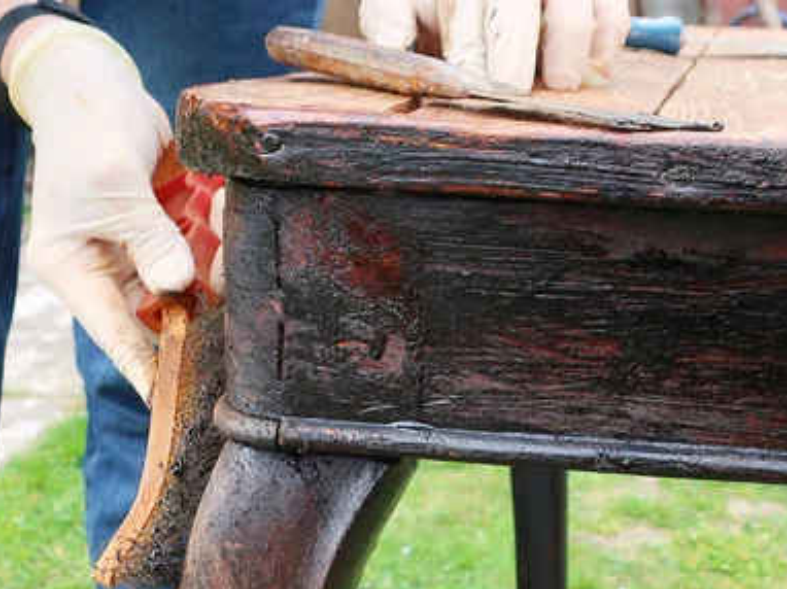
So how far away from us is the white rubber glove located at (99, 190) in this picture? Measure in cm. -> The white rubber glove located at (99, 190) sits about 95.3 centimeters away.
